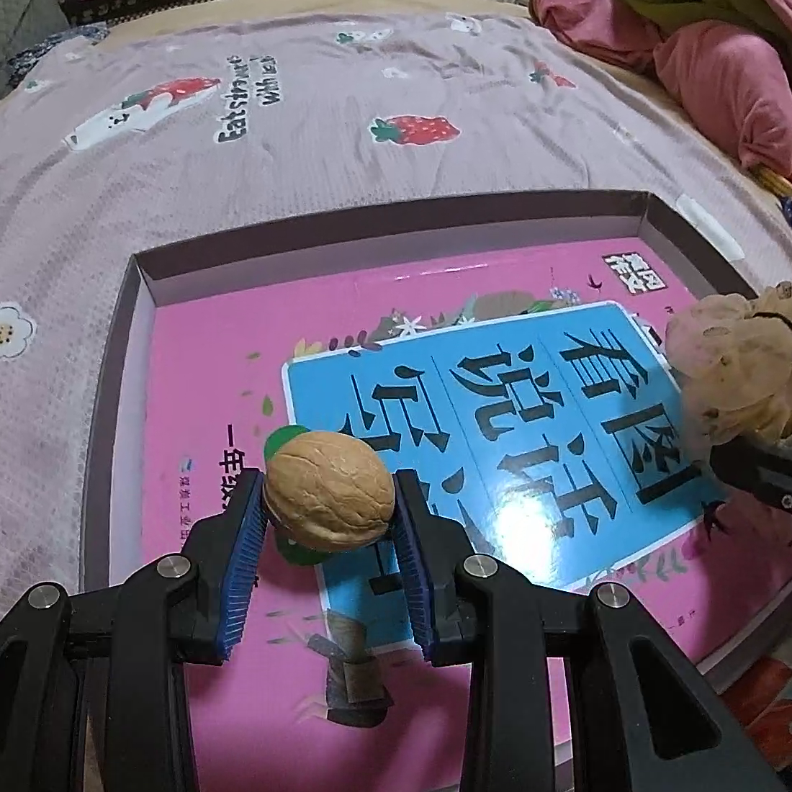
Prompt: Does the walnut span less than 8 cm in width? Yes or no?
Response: yes

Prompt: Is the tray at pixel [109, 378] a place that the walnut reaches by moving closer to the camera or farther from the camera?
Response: farther

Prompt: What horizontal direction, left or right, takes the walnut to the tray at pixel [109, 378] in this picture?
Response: left

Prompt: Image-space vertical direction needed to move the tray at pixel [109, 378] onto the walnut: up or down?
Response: down

